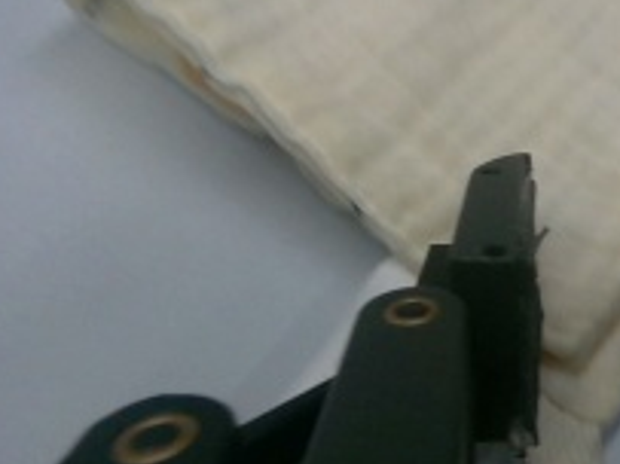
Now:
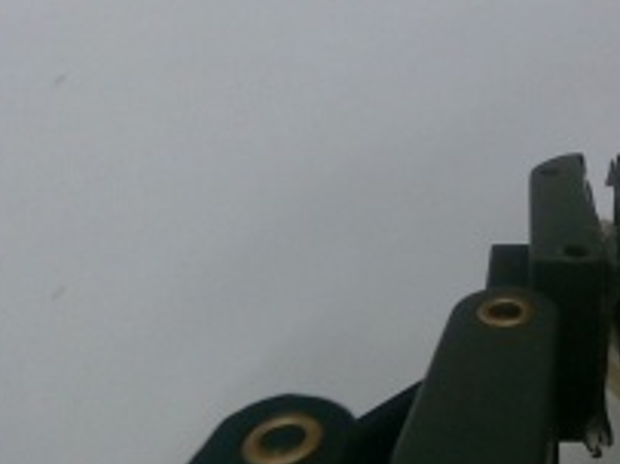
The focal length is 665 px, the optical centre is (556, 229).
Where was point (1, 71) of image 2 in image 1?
out of view
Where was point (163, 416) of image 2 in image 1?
out of view
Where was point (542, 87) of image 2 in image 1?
out of view
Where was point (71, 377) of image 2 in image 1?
out of view
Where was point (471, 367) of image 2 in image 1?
on the gripper
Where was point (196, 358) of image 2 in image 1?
out of view
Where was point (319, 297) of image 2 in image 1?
out of view
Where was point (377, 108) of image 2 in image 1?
out of view
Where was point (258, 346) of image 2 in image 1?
out of view
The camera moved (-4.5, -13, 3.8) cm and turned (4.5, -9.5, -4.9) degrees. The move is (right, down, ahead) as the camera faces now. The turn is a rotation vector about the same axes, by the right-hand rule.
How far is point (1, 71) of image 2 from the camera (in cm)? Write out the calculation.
Same point in image 1: out of view, so can't triangulate
Depth by eye ~ 21.2 cm
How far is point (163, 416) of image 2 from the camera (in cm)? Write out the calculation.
Same point in image 1: out of view, so can't triangulate
Depth by eye ~ 15.0 cm
